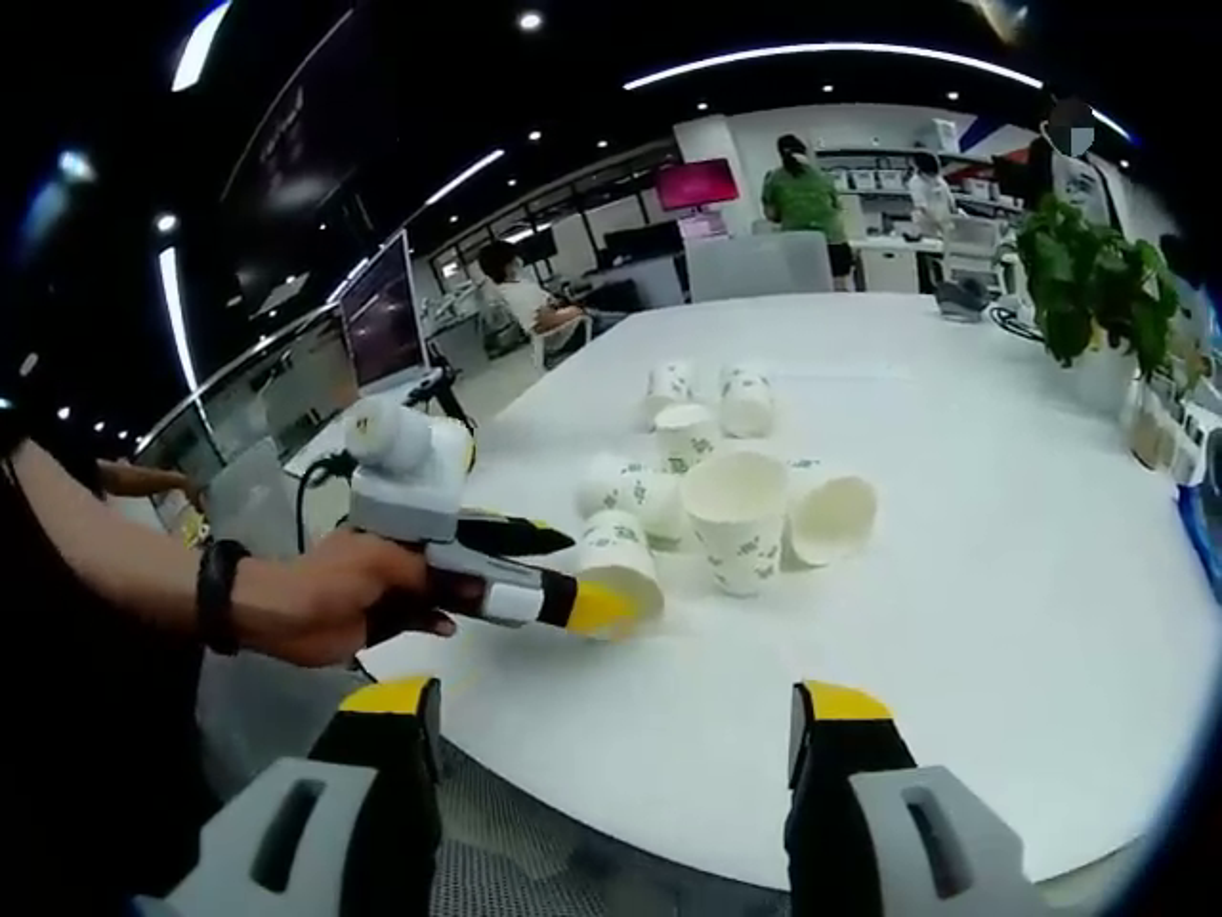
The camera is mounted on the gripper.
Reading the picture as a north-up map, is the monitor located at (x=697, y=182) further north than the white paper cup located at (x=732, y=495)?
yes
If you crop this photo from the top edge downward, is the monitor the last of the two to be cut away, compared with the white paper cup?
no
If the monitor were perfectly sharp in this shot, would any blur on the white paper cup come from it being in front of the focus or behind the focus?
in front of the focus
